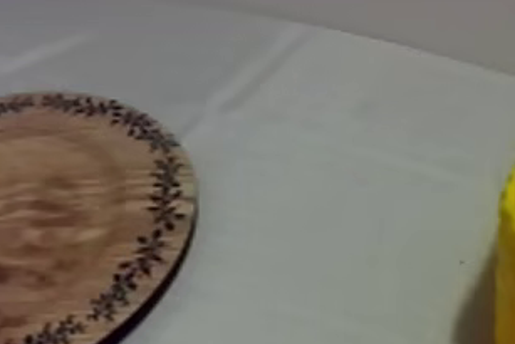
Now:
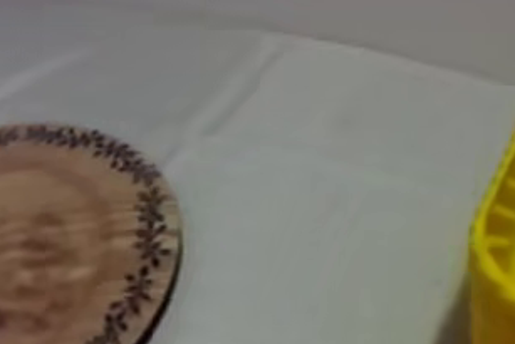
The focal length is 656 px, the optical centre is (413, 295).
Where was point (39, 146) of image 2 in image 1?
[54, 114]
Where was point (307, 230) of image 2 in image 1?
[327, 206]
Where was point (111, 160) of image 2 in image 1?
[128, 128]
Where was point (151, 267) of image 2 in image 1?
[165, 230]
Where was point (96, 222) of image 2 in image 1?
[109, 187]
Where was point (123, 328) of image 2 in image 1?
[131, 287]
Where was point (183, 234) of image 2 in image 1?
[199, 201]
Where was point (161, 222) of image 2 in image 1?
[177, 188]
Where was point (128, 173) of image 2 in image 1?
[145, 142]
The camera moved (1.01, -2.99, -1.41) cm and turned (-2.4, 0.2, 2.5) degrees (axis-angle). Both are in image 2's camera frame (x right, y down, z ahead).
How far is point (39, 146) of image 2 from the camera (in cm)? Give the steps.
In image 1: (54, 114)
Lens distortion: too large to triangulate
Estimated depth ≈ 44.5 cm
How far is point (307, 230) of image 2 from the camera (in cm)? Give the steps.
In image 1: (327, 206)
Lens distortion: small
Corrected for the turn = (327, 206) rotated by (2.4, -0.2, -2.5) degrees = (320, 182)
Disparity in y = 182 − 230 = -48 px
Pixels from centre = 182 − 295 = -113 px
Depth = (focal length × move down − pixels from centre × move ahead) ÷ disparity = (656 × (-2.99) − (-113) × (-1.41)) ÷ (-48) = (-1961.44 − 159.33) ÷ (-48) = -2120.77 ÷ (-48) = 44.2 cm
